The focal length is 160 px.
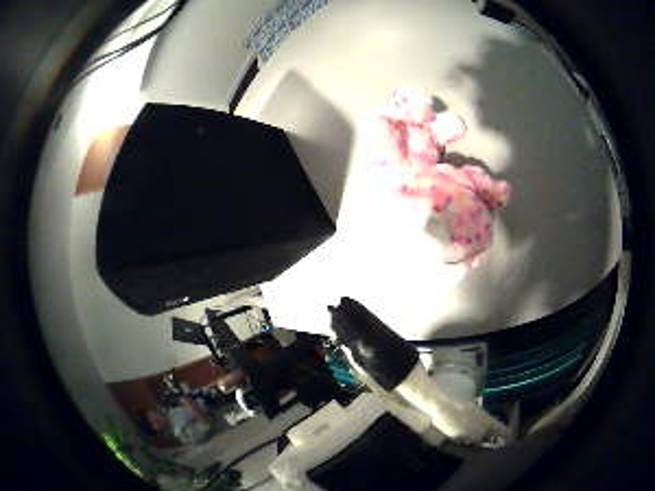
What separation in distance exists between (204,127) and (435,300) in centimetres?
38.9

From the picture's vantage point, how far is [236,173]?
17.6cm

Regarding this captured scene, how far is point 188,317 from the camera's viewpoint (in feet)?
5.719

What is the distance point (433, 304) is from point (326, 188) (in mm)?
229

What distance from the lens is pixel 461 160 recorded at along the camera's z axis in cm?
13.2

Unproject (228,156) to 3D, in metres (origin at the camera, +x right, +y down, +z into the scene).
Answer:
(-0.130, -0.116, 0.177)

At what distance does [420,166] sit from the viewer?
0.115 m

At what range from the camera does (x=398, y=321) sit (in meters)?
0.209

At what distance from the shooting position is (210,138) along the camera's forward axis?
16.7 centimetres

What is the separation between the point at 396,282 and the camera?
8.10 inches

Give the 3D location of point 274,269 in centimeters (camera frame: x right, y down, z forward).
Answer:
(-9.8, 4.4, 29.2)

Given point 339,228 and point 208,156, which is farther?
point 339,228

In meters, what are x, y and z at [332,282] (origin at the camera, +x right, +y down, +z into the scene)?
(0.009, 0.064, 0.278)

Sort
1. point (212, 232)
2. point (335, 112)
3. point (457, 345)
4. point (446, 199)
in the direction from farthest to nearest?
1. point (335, 112)
2. point (457, 345)
3. point (212, 232)
4. point (446, 199)

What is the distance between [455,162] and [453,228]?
0.113 m

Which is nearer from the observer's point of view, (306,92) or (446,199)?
(446,199)

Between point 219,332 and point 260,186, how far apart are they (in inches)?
46.70

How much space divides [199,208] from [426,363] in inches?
14.91

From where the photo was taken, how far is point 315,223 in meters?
0.230

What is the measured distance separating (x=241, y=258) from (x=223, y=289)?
148 mm

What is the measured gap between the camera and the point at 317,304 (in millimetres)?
312

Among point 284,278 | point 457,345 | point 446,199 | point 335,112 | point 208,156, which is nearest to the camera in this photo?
point 446,199
